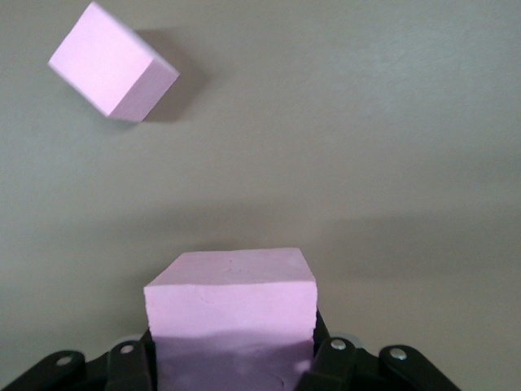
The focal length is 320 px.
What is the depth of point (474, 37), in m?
0.268
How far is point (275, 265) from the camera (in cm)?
13.6
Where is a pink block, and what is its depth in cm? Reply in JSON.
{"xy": [102, 59], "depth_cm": 24.0}
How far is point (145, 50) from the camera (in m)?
0.240
